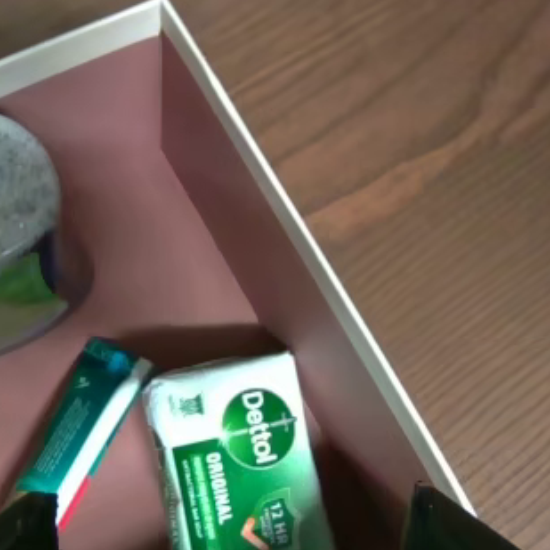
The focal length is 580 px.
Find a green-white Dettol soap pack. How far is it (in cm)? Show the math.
Location: (253, 543)
Opposite edges: (168, 508), (315, 475)
Size in the image = √((315 − 168)² + (508 − 475)²) = 151 px
True size ≈ 5.3 cm
Distance from the camera = focal length × true size ÷ size in the image = 580 × 5.3 ÷ 151 = 20.4 cm
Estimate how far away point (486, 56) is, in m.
0.279
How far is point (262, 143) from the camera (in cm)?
25.9
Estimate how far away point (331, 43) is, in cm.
27.1
